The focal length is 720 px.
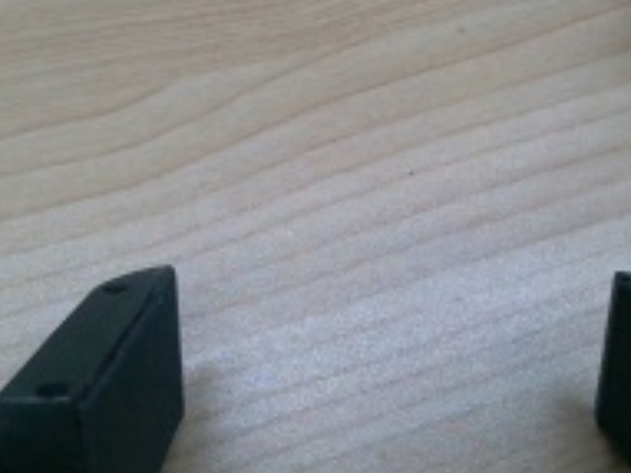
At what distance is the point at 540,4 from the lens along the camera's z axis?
15.3 centimetres

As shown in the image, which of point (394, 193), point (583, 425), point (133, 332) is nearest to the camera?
point (133, 332)

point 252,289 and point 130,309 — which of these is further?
point 252,289

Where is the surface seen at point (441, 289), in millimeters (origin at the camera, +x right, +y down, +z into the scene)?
(21, 9, 117)

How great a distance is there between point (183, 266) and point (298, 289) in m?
0.020

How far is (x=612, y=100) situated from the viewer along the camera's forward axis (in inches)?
5.47

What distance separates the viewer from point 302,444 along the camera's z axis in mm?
103

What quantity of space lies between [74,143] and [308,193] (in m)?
0.044

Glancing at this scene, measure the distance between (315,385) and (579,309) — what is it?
1.76 inches

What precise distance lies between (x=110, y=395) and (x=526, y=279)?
0.073 metres

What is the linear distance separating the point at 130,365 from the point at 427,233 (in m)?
0.062

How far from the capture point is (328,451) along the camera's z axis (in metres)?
0.102

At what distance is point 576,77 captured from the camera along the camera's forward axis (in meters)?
0.142

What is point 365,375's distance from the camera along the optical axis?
0.357 feet

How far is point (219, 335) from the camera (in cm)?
11.2

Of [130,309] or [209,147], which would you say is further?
[209,147]

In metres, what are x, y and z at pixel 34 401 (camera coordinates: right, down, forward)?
(-0.026, 0.015, 0.065)

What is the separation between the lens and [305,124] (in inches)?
5.31

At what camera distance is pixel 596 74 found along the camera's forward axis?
14.2 cm

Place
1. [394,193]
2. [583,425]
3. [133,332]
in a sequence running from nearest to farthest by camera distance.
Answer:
[133,332], [583,425], [394,193]

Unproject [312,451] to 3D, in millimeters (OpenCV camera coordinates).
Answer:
(0, 31, 102)

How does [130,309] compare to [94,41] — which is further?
[94,41]

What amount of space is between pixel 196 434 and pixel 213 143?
0.054 m
